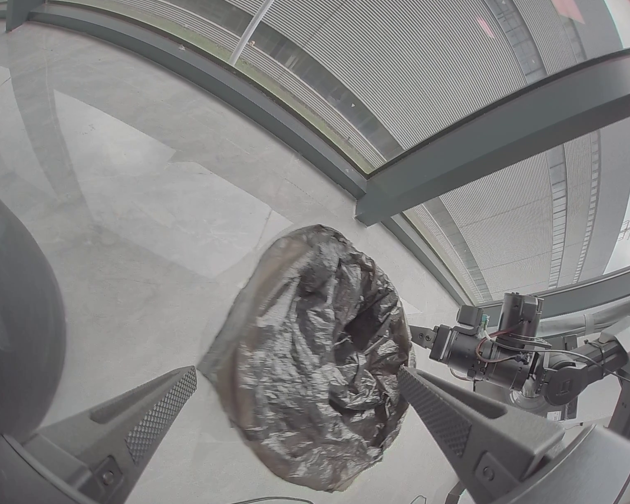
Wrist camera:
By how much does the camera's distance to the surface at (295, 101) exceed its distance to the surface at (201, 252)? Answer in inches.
7.7 inches
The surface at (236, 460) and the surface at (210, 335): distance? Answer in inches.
9.2 inches
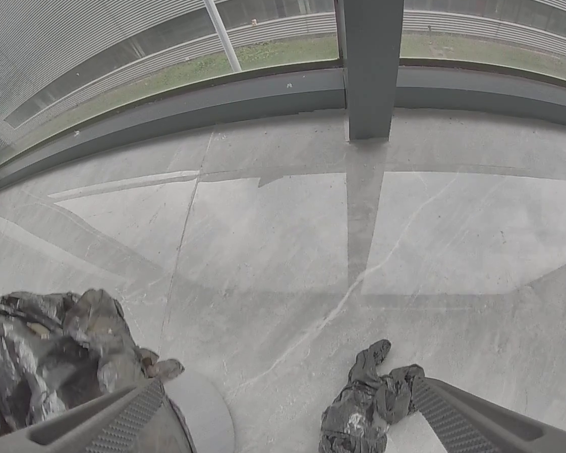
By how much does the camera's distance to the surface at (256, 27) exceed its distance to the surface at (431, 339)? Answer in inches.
5.1 inches
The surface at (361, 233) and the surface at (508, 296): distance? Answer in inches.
8.3 inches
